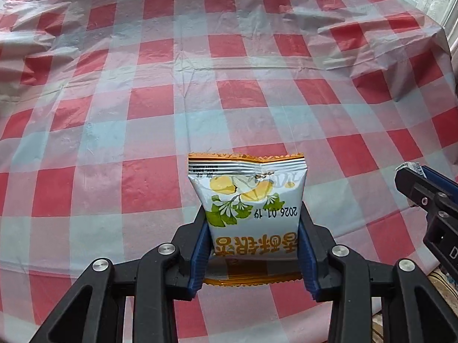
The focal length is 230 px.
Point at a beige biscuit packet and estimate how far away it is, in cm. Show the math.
Pixel: (251, 198)
Edge pixels: (203, 206), (300, 207)
Span in the image = sqrt((300 - 203)^2 + (207 - 206)^2) = 97 px
True span: about 4.3 cm
Distance from the camera = focal length * true span / span in the image = 230 * 4.3 / 97 = 10.2 cm
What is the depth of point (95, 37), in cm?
29.7
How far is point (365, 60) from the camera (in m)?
0.34
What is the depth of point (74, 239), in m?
0.15
